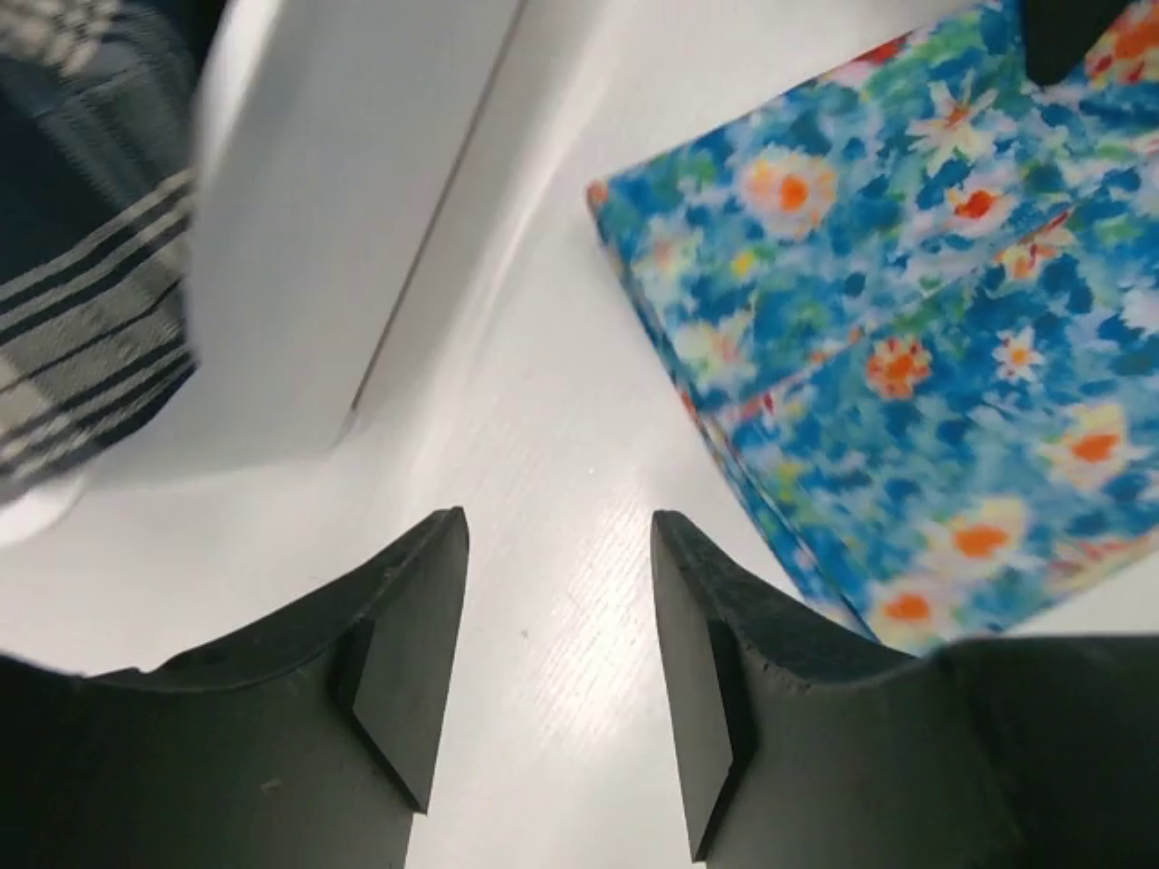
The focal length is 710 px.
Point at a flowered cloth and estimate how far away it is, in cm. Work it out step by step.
Position in the image: (891, 276)
Edges: (852, 62), (1100, 578)
Size in pixels = √((1100 − 852)² + (578 − 62)²) = 573 px
True size ≈ 22.5 cm
Distance from the camera = focal length × true size / size in pixels = 710 × 22.5 / 573 = 27.9 cm
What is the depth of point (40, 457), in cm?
16.8
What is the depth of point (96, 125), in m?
0.159
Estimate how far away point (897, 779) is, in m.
0.042
